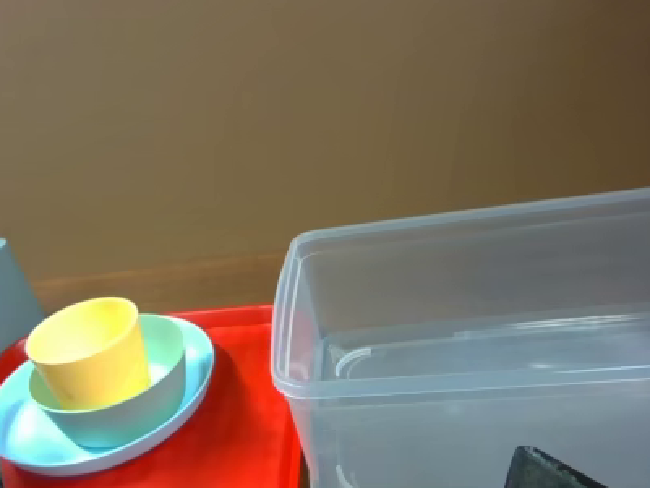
Question: Which way should I slide the crop box to centre the yellow cup, right or left?
Answer: left

Question: Which direction in the picture, right or left, would the yellow cup travel if it were pushed directly away from the gripper?
Answer: left

Question: If a grasp were aimed at the exact centre of this view, on which side of the gripper would the pale blue plate at pixel 25,438 be, left or right?
Answer: left

